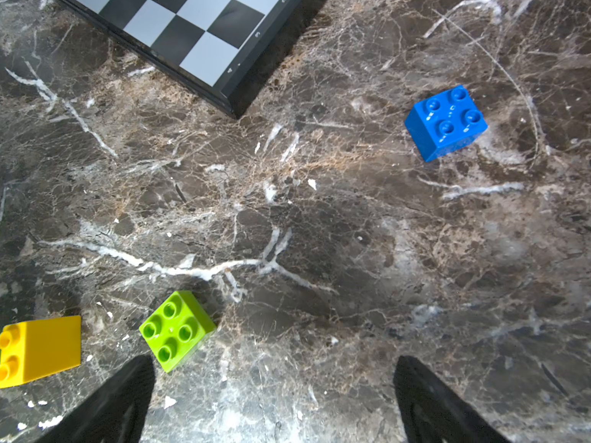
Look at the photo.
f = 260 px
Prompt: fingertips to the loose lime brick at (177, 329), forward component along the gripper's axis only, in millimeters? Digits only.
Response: 48

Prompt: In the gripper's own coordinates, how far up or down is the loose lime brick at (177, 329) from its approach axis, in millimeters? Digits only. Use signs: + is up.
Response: -37

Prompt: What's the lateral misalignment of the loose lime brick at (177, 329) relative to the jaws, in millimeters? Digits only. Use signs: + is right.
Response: -58

